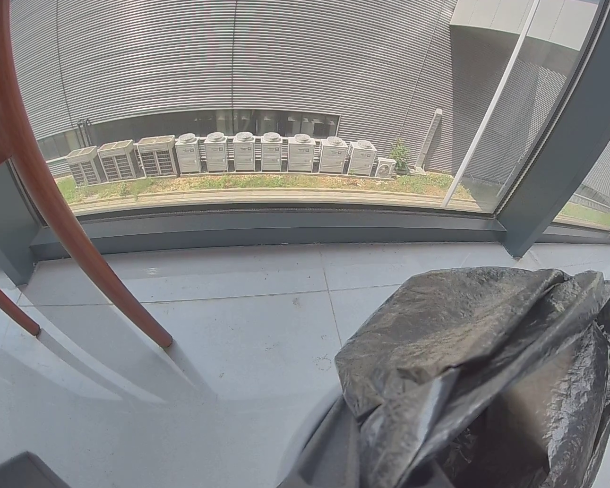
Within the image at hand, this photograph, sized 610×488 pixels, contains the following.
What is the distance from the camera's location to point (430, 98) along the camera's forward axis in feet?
1.524

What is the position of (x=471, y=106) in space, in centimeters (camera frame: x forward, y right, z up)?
(46.8, 38.4, 35.2)

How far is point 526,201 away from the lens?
57.3cm

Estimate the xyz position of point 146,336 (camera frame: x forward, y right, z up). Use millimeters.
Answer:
(407, -299, -160)

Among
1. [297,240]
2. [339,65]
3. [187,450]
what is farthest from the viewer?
[297,240]

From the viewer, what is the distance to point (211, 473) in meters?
0.261

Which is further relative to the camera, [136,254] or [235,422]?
[136,254]

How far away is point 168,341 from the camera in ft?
1.286

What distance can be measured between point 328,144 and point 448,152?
32.2 centimetres

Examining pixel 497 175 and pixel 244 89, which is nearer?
pixel 244 89

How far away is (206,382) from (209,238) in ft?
1.012

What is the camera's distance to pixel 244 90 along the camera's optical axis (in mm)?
451

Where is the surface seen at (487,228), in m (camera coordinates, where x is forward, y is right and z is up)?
(0.651, 0.580, 0.061)

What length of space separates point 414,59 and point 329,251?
1.534ft

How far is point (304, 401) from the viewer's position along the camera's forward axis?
346 millimetres

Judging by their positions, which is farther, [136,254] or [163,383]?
[136,254]

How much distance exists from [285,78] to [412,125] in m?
0.301

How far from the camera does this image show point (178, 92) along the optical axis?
0.433 metres

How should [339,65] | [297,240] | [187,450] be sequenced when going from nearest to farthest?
[187,450]
[339,65]
[297,240]

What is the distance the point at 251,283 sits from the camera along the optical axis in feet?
1.667

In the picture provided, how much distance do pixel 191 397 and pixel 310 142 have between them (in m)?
0.542

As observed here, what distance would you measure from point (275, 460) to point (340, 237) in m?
0.480

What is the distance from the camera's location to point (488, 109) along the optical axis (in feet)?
1.537
